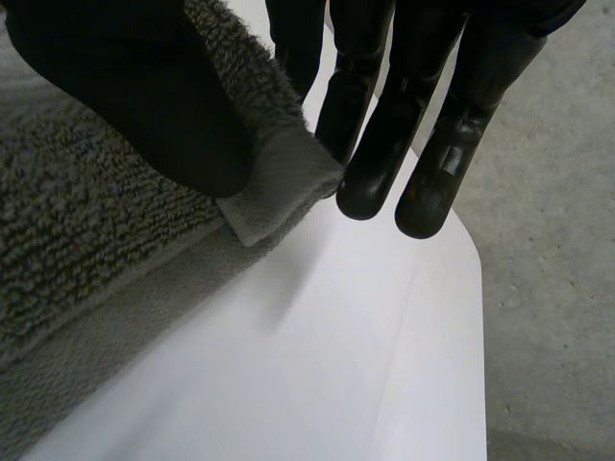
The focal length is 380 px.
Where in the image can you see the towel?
(86, 220)

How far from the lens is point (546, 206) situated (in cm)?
50.5

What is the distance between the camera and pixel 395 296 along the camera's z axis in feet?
0.977

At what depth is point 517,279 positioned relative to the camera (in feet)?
1.852

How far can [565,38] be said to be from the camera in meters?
0.422

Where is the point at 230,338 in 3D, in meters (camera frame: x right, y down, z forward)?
(-0.033, 0.050, 0.170)

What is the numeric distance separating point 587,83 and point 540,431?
1.958 feet

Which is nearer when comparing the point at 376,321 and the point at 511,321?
the point at 376,321

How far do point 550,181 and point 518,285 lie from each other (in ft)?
0.548

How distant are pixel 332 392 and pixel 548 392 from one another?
617 millimetres

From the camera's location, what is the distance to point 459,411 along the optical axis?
0.300 metres

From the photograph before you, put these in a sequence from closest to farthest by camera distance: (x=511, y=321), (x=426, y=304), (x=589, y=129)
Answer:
(x=426, y=304) → (x=589, y=129) → (x=511, y=321)

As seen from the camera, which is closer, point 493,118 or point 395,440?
point 395,440

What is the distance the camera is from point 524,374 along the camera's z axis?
63.4 centimetres

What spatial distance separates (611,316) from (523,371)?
0.165 metres

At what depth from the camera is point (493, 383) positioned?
0.666m

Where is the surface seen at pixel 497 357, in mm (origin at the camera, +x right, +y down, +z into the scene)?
(329, 222, 639)

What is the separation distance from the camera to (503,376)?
65.1 centimetres
